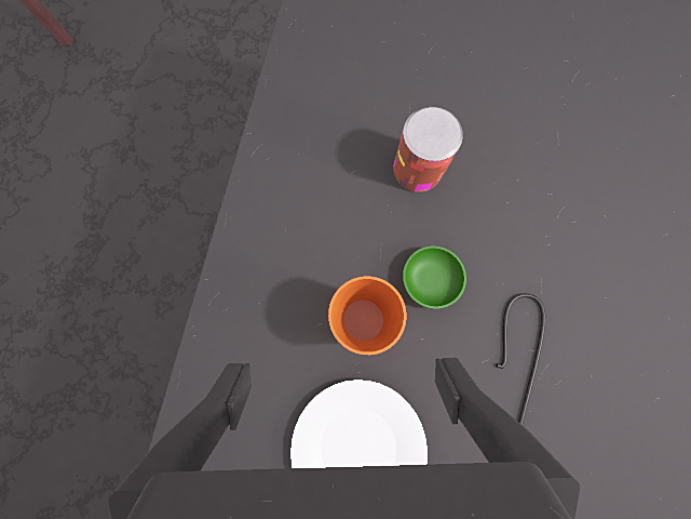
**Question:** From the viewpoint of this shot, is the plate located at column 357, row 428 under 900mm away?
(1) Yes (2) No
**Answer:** 1

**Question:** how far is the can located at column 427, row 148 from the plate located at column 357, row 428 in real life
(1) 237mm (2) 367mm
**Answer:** 2

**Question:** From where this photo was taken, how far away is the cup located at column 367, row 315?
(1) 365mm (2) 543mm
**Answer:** 2

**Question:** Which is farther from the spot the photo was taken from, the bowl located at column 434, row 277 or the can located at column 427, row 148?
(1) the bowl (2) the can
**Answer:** 1

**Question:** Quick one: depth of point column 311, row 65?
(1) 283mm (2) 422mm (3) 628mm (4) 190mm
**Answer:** 3

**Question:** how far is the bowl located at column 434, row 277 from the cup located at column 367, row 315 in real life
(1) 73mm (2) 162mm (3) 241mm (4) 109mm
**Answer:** 4

